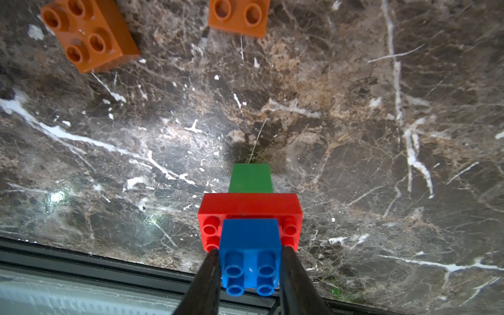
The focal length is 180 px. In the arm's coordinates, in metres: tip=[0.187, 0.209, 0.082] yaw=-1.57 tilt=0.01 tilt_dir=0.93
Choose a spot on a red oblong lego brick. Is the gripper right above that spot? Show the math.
Red oblong lego brick: at (221, 206)
Where the gripper would land: (252, 257)
Error right in the picture ≈ -0.020 m
Error up in the picture ≈ 0.014 m
Picture right, in the arm's axes = (cos(yaw), sin(yaw)) = (cos(-1.57), sin(-1.57)) = (0.001, -1.000)
Picture up, in the arm's axes = (-sin(yaw), cos(yaw)) = (1.000, 0.001)
Move = error right × picture right + error up × picture up = -0.020 × (0.001, -1.000) + 0.014 × (1.000, 0.001) = (0.014, 0.020) m
Target = tip + move = (0.187, 0.209) + (0.014, 0.020) = (0.201, 0.229) m
Distance to move = √(0.014² + 0.020²) = 0.024 m
Lined up (within 0.02 m)? 0.024 ≥ 0.02, so no
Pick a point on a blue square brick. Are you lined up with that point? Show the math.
Blue square brick: at (249, 245)
Where the gripper would land: (252, 257)
Error right in the picture ≈ -0.002 m
Error up in the picture ≈ 0.013 m
Picture right, in the arm's axes = (cos(yaw), sin(yaw)) = (cos(-1.57), sin(-1.57)) = (0.001, -1.000)
Picture up, in the arm's axes = (-sin(yaw), cos(yaw)) = (1.000, 0.001)
Move = error right × picture right + error up × picture up = -0.002 × (0.001, -1.000) + 0.013 × (1.000, 0.001) = (0.013, 0.002) m
Target = tip + move = (0.187, 0.209) + (0.013, 0.002) = (0.200, 0.211) m
Distance to move = √(0.013² + 0.002²) = 0.013 m
Lined up (within 0.02 m)? 0.013 < 0.02, so yes
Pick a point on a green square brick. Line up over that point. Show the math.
Green square brick: at (251, 176)
Where the gripper would land: (252, 257)
Error right in the picture ≈ -0.002 m
Error up in the picture ≈ 0.014 m
Picture right, in the arm's axes = (cos(yaw), sin(yaw)) = (cos(-1.57), sin(-1.57)) = (0.001, -1.000)
Picture up, in the arm's axes = (-sin(yaw), cos(yaw)) = (1.000, 0.001)
Move = error right × picture right + error up × picture up = -0.002 × (0.001, -1.000) + 0.014 × (1.000, 0.001) = (0.014, 0.002) m
Target = tip + move = (0.187, 0.209) + (0.014, 0.002) = (0.201, 0.211) m
Distance to move = √(0.014² + 0.002²) = 0.014 m
Lined up already (within 0.02 m)? 0.014 < 0.02, so yes
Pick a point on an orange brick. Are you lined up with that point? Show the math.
Orange brick: at (86, 23)
Where the gripper would land: (252, 257)
Error right in the picture ≈ -0.094 m
Error up in the picture ≈ 0.106 m
Picture right, in the arm's axes = (cos(yaw), sin(yaw)) = (cos(-1.57), sin(-1.57)) = (0.001, -1.000)
Picture up, in the arm's axes = (-sin(yaw), cos(yaw)) = (1.000, 0.001)
Move = error right × picture right + error up × picture up = -0.094 × (0.001, -1.000) + 0.106 × (1.000, 0.001) = (0.106, 0.094) m
Target = tip + move = (0.187, 0.209) + (0.106, 0.094) = (0.293, 0.303) m
Distance to move = √(0.106² + 0.094²) = 0.142 m
Lined up (within 0.02 m)? 0.142 ≥ 0.02, so no
